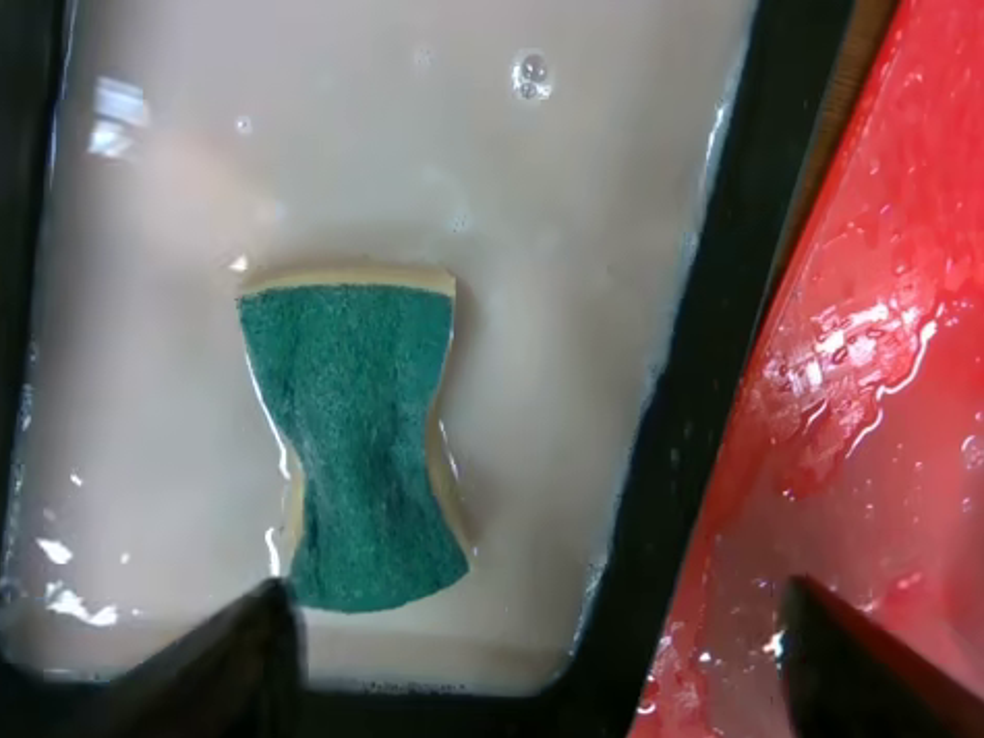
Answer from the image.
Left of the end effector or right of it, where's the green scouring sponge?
left
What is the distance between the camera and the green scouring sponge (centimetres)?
17.5
